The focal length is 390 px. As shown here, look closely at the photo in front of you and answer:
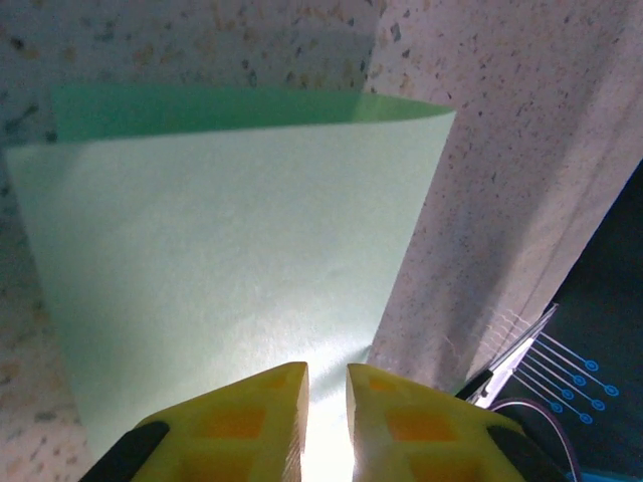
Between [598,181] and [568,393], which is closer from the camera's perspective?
[598,181]

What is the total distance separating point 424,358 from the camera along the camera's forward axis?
0.909ft

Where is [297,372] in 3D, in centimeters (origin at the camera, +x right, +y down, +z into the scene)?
(-0.5, 2.8, 8.4)

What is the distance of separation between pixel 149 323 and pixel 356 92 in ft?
0.247

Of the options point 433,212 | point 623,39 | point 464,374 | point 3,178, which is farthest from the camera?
point 464,374

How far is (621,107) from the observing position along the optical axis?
0.276 m

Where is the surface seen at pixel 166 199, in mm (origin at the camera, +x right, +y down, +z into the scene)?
(-29, -8, 74)

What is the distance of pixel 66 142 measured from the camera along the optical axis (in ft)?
0.202

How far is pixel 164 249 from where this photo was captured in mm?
79

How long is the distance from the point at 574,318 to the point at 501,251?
0.465 meters

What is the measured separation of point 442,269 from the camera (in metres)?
0.208

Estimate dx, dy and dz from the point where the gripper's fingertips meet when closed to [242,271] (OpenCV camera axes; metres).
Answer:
(-0.021, -0.027, 0.003)

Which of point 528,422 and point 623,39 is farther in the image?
point 528,422

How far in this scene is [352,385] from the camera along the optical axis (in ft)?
0.259

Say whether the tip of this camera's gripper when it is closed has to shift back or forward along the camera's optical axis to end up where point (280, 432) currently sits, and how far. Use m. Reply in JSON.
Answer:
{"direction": "back", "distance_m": 0.031}

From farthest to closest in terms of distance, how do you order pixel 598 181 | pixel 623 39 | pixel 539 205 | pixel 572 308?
pixel 572 308
pixel 598 181
pixel 539 205
pixel 623 39

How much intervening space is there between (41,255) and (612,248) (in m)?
0.680

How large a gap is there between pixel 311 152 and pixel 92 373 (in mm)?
70

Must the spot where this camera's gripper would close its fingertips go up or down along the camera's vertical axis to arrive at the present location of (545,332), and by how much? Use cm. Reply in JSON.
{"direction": "down", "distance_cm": 12.2}

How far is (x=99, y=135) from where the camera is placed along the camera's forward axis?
0.211 feet

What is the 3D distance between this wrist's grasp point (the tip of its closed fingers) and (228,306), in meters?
0.031

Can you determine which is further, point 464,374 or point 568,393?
point 568,393

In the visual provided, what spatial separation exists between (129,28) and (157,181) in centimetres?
2.5

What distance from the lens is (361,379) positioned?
80 mm

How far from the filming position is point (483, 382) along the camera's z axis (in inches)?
18.91

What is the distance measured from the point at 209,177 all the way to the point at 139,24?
0.028 m

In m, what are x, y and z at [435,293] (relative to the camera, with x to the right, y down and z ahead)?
(0.064, 0.030, 0.219)
